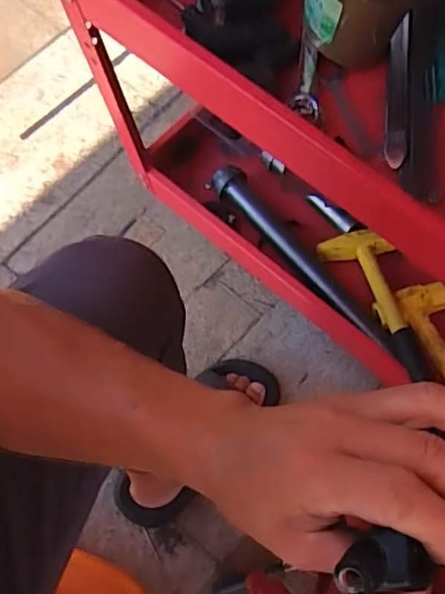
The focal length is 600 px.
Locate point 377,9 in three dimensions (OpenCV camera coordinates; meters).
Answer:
(0.135, -0.236, 0.535)

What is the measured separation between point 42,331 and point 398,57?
1.385ft

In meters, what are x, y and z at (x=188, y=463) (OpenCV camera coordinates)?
(-0.015, 0.082, 0.287)

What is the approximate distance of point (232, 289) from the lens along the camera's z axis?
0.898m

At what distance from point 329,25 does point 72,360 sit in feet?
1.262

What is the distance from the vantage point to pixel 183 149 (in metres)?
0.962

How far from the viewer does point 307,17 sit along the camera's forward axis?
0.576 metres

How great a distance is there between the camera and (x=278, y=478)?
0.234 m

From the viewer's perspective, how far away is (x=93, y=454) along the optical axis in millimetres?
336

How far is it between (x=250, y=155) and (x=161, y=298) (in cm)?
43.8

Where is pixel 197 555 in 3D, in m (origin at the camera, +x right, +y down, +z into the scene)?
(-0.031, 0.339, 0.754)

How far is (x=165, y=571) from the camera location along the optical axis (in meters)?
0.748

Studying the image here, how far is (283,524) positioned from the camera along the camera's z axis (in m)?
0.247

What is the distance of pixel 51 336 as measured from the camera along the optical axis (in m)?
0.357

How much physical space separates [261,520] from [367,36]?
46.2cm

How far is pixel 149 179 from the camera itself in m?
0.844

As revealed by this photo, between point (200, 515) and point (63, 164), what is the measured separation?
565 millimetres

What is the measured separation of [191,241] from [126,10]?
412 millimetres
